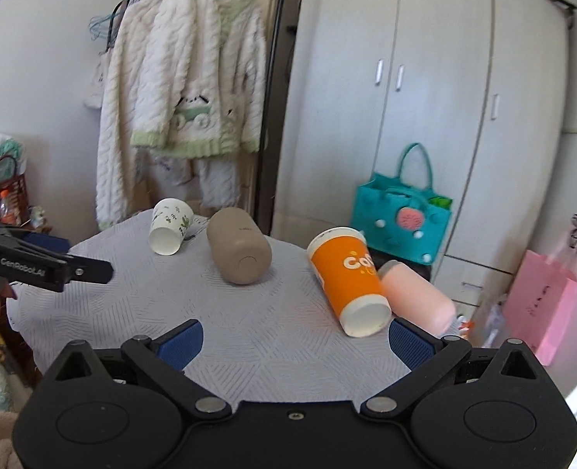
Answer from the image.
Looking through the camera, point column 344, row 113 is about 37.9 inches away.
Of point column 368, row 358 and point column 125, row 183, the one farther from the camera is point column 125, row 183.
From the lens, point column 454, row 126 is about 33.3 inches away.
